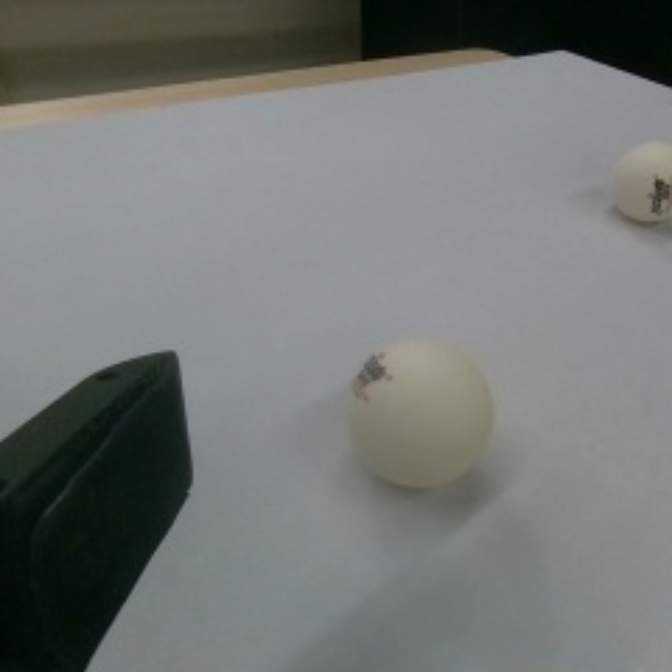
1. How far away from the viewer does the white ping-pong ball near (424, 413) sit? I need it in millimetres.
~150 millimetres.
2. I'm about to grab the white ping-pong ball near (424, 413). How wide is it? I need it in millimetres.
~36 millimetres.
